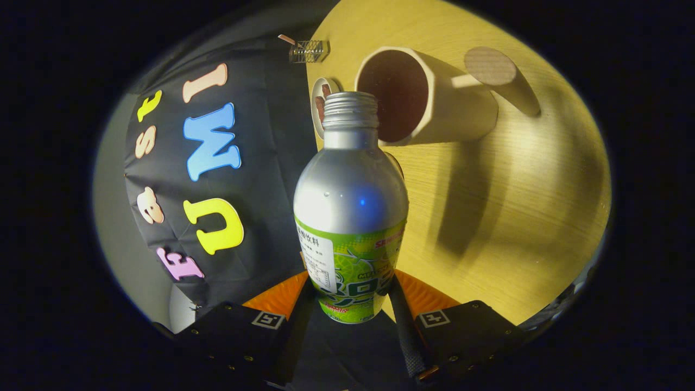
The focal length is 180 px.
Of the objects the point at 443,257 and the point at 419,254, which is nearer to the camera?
the point at 443,257

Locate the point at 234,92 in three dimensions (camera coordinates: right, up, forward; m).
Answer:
(-0.519, 0.555, 0.491)

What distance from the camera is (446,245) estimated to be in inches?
8.33

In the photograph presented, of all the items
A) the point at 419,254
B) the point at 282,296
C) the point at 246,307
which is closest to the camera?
the point at 246,307

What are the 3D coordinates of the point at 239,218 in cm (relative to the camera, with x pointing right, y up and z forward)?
(-48.8, -7.7, 65.2)

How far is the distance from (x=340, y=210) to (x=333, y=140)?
0.038 metres

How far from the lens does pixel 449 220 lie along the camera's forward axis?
0.198 metres

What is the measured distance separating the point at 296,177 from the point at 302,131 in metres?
0.223

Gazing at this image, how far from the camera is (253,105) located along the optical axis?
55.2 centimetres

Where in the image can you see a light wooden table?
[516,206]

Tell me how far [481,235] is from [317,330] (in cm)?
85.7

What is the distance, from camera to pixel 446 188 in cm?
18.9

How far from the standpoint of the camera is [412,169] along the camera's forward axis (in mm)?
230

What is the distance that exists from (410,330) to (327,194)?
8.6cm

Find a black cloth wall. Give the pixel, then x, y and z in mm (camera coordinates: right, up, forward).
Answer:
[266,180], at (-354, 105, 659)

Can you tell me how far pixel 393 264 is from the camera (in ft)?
0.344

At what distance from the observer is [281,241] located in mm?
736

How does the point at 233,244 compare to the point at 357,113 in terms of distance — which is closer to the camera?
the point at 357,113

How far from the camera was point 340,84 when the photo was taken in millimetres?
329
